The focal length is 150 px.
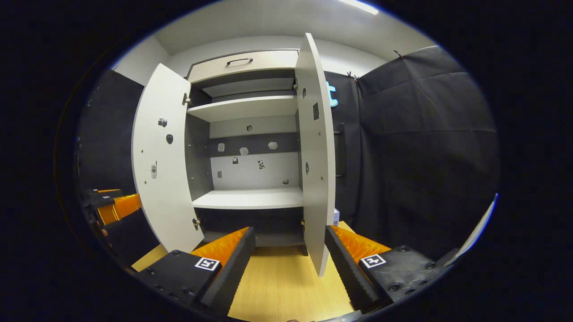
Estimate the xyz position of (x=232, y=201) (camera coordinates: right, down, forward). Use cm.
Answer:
(-21.7, 16.3, 51.8)

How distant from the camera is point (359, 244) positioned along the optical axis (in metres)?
0.091

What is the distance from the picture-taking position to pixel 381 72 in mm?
619

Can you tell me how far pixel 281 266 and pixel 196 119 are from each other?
0.792 m

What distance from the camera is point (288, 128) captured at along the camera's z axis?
2.259ft

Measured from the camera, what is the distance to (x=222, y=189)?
695 mm

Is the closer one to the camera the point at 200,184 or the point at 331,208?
the point at 331,208

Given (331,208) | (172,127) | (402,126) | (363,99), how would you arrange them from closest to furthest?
(331,208) → (172,127) → (402,126) → (363,99)

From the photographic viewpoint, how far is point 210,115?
0.549m

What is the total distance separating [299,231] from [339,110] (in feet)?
2.895

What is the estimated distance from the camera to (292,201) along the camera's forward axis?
0.510m

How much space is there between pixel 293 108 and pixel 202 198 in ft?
1.964

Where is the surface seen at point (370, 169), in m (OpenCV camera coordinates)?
(0.583, 0.041, 0.880)

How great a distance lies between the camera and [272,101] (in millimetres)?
488

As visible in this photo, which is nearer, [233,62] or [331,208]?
[331,208]

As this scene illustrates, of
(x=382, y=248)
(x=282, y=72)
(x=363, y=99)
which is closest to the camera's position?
(x=382, y=248)

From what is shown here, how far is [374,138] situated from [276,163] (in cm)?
68.3

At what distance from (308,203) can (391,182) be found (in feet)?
2.212

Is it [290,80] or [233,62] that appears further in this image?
[290,80]

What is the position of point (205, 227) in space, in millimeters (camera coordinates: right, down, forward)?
(-382, 332, 527)

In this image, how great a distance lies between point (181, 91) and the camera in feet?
1.162

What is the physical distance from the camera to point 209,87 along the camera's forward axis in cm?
51.6

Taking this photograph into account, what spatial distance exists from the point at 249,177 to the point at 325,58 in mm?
1239
